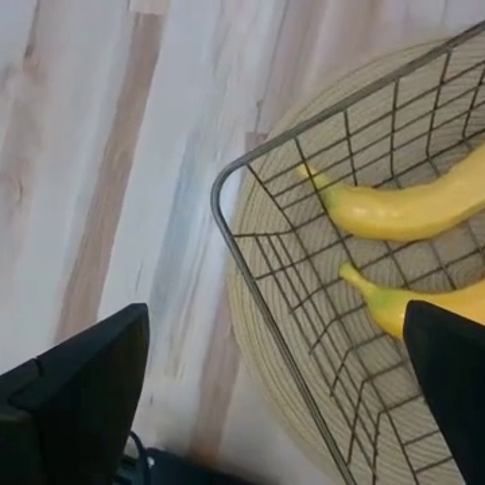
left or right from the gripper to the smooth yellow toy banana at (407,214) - right
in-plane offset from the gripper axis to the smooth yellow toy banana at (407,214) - right: 4.2 inches, down: 1.0 inches
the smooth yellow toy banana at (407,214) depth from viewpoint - 11.6 inches
